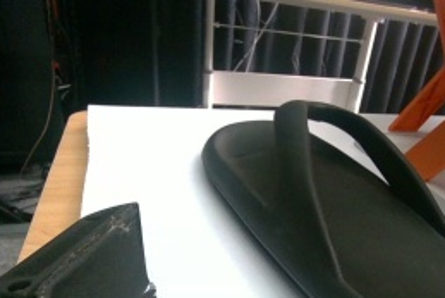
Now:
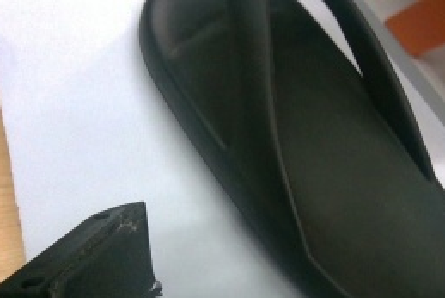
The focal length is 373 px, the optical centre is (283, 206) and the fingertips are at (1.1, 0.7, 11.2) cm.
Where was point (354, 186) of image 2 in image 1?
[381, 243]
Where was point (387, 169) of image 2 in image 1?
[413, 237]
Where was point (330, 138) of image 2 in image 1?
[357, 213]
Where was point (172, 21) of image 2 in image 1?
[230, 145]
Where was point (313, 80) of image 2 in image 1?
[342, 180]
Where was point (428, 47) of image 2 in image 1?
[438, 170]
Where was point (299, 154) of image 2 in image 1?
[332, 220]
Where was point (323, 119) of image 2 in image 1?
[351, 202]
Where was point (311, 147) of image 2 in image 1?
[341, 217]
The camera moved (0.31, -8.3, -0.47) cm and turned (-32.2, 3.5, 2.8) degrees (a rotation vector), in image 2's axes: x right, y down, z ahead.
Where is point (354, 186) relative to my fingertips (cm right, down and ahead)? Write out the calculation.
Same point in image 1: (381, 243)
Lens distortion: small
With the camera's turn undone = (381, 243) rotated by (32.2, -3.5, -2.8) degrees = (362, 16)
Shift in y = 16 - 186 = -170 px
Pixels from centre = 16 - 206 = -190 px
Depth = (focal length * move down - pixels from centre * move ahead) / shift = (373 * (-8.3) - (-190) * (-0.47)) / (-170) = (-3095.9 - 89.3) / (-170) = -3185.2 / (-170) = 18.7 cm
Right of the camera = (x - centre x) * depth / focal length = (354 - 283) * 18.7 / 373 = 3.6 cm
Down from the camera = (y - centre y) * depth / focal length = (186 - 206) * 18.7 / 373 = -1.0 cm
From the fingertips = (right, down, depth) - fingertips = (3.6, -1.0, 18.7) - (1.1, 0.7, 11.2) = (2.5, -1.7, 7.5) cm
Is that point where the fingertips would close? no
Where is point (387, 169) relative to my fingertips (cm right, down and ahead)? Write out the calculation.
Same point in image 1: (413, 237)
Lens distortion: small
With the camera's turn undone = (413, 237) rotated by (32.2, -3.5, -2.8) degrees = (398, 7)
Shift in y = 7 - 169 = -162 px
Pixels from centre = 7 - 206 = -199 px
Depth = (focal length * move down - pixels from centre * move ahead) / shift = (373 * (-8.3) - (-199) * (-0.47)) / (-162) = (-3095.9 - 93.53) / (-162) = -3189.43 / (-162) = 19.7 cm
Right of the camera = (x - centre x) * depth / focal length = (387 - 283) * 19.7 / 373 = 5.5 cm
Down from the camera = (y - centre y) * depth / focal length = (169 - 206) * 19.7 / 373 = -2.0 cm
From the fingertips = (right, down, depth) - fingertips = (5.5, -2.0, 19.7) - (1.1, 0.7, 11.2) = (4.4, -2.7, 8.5) cm
Is that point where the fingertips would close? no
